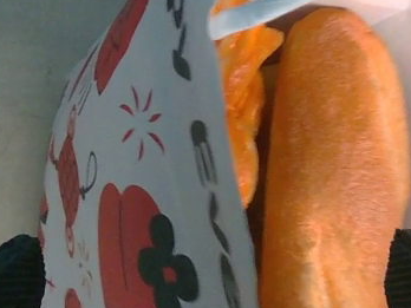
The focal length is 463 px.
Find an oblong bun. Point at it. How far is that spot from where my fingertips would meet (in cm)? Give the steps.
Where the fingertips would meet: at (215, 257), depth ≈ 9.5 cm
Oblong bun: at (334, 204), depth ≈ 18.4 cm
Ahead = object depth - fingertip depth = 18.4 - 9.5 = 8.9 cm
Right of the fingertips ≈ 4.8 cm
Down from the fingertips ≈ 1.0 cm
Distance = sqrt(ahead^2 + right^2 + down^2) = sqrt(8.9^2 + 4.8^2 + 1.0^2) = 10.2 cm
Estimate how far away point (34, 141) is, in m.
0.318
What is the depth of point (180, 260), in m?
0.120
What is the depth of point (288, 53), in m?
0.206
